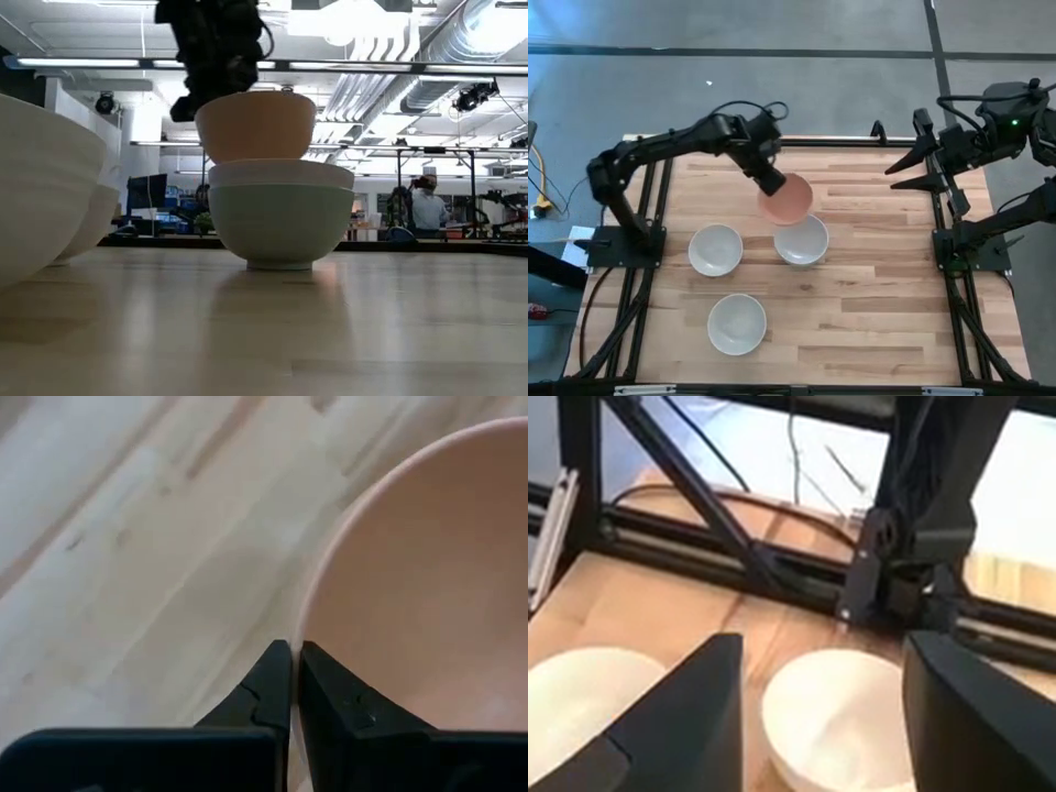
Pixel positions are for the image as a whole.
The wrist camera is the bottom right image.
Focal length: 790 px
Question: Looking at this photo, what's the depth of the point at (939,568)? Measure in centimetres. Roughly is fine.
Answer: Maybe 78 centimetres.

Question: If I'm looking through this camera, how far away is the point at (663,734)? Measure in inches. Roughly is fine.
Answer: Around 3 inches.

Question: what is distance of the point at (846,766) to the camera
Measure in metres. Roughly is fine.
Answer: That's 0.72 metres.

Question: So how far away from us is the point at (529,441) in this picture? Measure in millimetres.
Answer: Maybe 2745 millimetres.

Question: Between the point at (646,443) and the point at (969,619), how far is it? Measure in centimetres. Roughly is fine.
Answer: I get 41 centimetres.

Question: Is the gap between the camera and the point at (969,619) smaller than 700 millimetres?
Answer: nope

